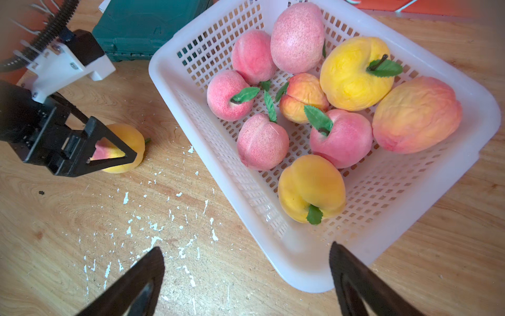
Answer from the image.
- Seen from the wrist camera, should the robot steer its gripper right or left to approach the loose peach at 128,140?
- left
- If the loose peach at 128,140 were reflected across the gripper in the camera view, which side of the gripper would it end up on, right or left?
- right
